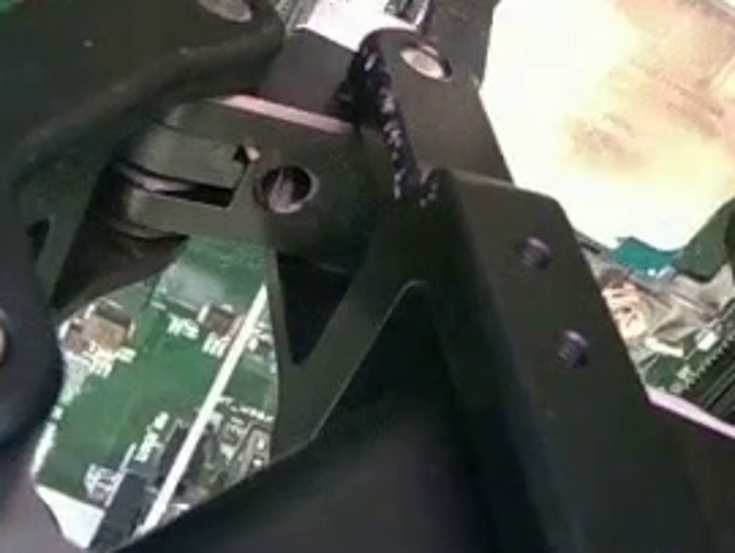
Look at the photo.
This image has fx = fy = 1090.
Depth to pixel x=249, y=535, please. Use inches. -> 2.6 inches or so.
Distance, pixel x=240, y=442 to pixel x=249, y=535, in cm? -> Somewhere around 15.2 centimetres.
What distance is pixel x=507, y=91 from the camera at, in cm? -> It's 14.4 centimetres away.
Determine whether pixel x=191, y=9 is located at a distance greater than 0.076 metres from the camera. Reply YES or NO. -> YES.
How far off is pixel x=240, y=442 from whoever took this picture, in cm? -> 21.6 centimetres.
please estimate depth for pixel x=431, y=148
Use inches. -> It's 3.8 inches away.
